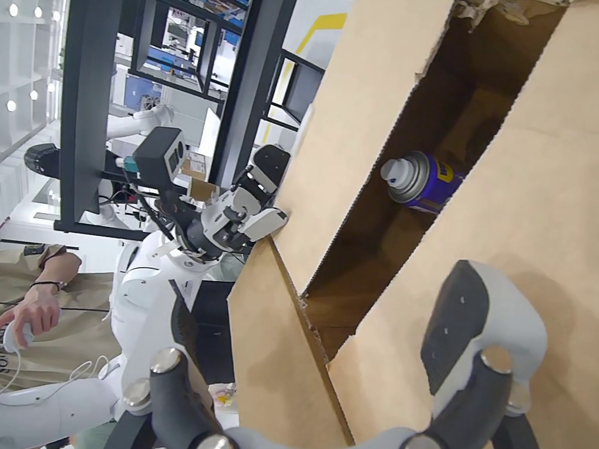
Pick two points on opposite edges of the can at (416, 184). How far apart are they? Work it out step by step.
True span ≈ 4.4 cm
Endpoints: (406, 206), (431, 156)
Span in the image = sqrt((431 - 406)^2 + (206 - 156)^2) = 56 px
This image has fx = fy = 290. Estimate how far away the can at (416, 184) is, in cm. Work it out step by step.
Depth = focal length * true span / span in the image = 290 * 4.4 / 56 = 22.8 cm
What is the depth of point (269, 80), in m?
0.59
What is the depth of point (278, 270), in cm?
27.1
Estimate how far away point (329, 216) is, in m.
0.21
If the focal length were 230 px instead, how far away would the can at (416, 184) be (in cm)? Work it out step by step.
Depth = focal length * true span / span in the image = 230 * 4.4 / 56 = 18.1 cm
